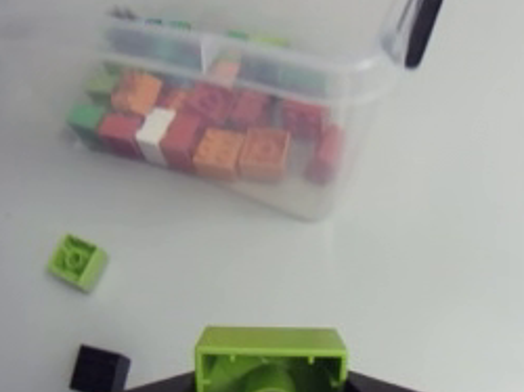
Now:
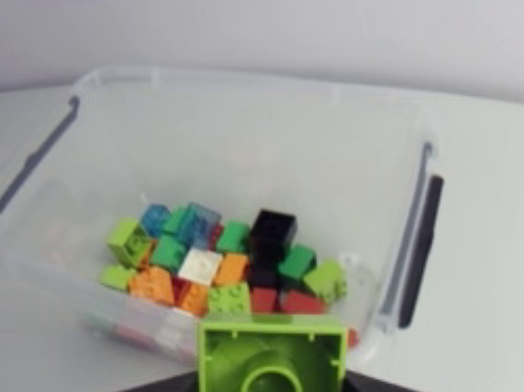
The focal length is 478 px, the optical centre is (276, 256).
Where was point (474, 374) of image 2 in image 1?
[475, 207]
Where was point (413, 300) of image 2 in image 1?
[420, 55]
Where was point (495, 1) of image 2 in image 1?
out of view
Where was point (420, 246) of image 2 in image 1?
[427, 11]
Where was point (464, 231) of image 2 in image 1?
[468, 75]
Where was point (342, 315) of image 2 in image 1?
[337, 134]
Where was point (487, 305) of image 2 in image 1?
[490, 143]
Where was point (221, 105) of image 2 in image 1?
out of view
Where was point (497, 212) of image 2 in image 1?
[504, 64]
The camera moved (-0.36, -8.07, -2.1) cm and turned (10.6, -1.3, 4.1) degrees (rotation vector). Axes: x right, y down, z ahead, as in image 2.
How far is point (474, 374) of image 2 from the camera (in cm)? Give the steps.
Match in image 1: (475, 207)
Lens distortion: too large to triangulate
Depth ≈ 35.5 cm
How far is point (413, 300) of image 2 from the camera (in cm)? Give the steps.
Match in image 1: (420, 55)
Lens distortion: too large to triangulate
Depth ≈ 23.0 cm
